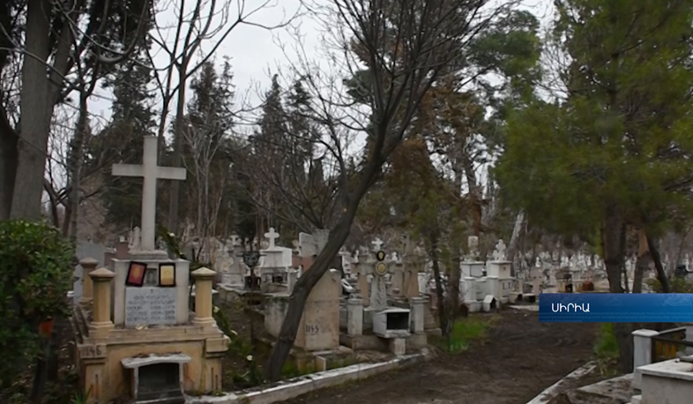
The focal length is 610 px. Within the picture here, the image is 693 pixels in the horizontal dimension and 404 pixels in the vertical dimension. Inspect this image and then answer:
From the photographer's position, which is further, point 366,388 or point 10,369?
point 366,388

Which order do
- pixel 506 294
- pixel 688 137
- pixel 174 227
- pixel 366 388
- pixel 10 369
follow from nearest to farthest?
pixel 10 369
pixel 688 137
pixel 366 388
pixel 174 227
pixel 506 294

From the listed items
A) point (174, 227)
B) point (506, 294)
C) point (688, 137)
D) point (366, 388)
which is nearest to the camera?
point (688, 137)

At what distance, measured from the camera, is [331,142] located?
583 inches

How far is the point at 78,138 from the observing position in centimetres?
901

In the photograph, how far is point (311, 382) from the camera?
7.98m

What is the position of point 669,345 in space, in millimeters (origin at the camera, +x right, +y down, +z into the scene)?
(3634, 1611, 6863)

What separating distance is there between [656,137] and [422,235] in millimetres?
5592

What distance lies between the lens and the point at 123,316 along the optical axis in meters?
7.34

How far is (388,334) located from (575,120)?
14.8ft

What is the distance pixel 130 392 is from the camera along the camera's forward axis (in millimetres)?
7047

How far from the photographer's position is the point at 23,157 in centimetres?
781

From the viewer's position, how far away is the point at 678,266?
87.4 ft

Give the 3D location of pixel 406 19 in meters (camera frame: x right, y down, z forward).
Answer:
(0.85, -2.60, 8.71)

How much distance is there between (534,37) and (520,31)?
2.43 metres

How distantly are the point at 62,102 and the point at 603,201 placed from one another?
879cm

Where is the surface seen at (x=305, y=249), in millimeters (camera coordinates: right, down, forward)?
(-725, 834, 10789)

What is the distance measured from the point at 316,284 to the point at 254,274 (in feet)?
22.7

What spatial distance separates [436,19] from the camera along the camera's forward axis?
341 inches

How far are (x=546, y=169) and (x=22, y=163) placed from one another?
673 cm

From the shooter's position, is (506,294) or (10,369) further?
(506,294)

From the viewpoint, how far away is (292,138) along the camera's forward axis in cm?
1597

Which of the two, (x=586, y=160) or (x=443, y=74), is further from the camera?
(x=443, y=74)
